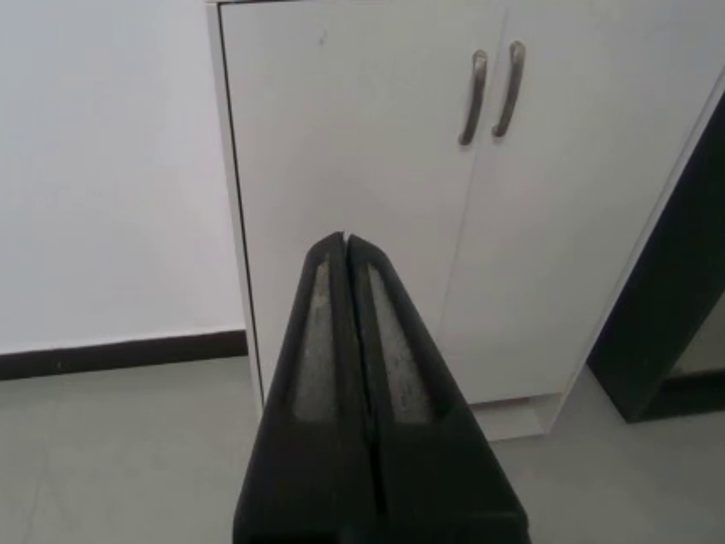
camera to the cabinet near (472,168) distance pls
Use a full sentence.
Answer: Relative to the camera, the cabinet near (472,168) sits at a depth of 53.7 centimetres.
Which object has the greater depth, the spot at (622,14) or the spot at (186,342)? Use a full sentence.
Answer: Checking the spot at (622,14) against the spot at (186,342), the farther from the camera turns out to be the spot at (186,342).
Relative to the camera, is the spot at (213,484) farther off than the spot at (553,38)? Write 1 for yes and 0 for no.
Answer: 1
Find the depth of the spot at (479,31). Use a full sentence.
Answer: The range from the camera to the spot at (479,31) is 44.6 centimetres.
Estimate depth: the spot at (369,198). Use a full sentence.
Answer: The camera is separated from the spot at (369,198) by 53.1 centimetres.
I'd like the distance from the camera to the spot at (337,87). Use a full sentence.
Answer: By my estimate, the spot at (337,87) is 44.7 centimetres from the camera.
